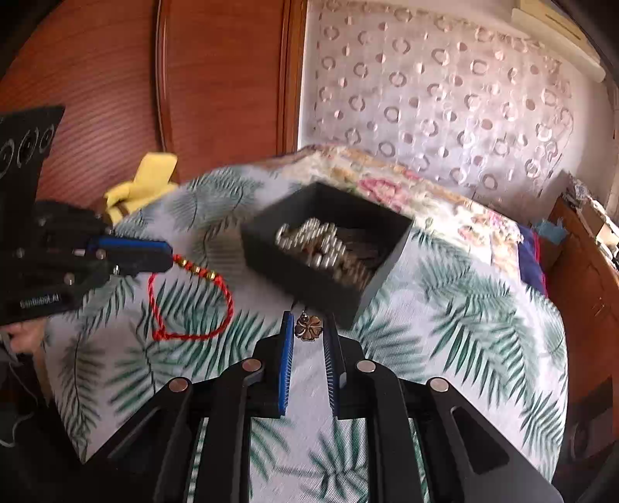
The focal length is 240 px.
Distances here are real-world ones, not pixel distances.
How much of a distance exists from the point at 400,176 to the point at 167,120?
1.182 metres

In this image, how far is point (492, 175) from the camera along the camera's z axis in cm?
141.8

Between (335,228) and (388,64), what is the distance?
2.015 meters

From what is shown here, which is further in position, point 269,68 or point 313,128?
point 313,128

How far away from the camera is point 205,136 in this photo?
869 mm

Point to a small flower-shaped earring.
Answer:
(308, 328)

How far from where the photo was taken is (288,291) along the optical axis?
0.732 feet

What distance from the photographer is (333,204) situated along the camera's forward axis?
288 millimetres

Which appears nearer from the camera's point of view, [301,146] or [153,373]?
[153,373]

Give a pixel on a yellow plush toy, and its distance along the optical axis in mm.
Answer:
(143,182), 513 mm

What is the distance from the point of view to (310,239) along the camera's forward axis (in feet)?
0.835

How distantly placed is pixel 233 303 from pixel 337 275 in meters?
0.101

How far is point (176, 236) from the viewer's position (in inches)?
11.37

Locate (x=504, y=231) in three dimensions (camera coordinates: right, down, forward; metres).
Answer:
(1.011, -0.154, 0.915)

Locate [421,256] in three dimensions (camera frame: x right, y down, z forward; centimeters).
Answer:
(14.6, -0.6, 28.2)

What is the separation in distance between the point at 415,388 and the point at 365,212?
22.4cm

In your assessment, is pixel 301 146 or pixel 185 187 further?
pixel 301 146

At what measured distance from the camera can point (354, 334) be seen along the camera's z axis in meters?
0.201

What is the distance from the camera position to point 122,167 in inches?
24.88
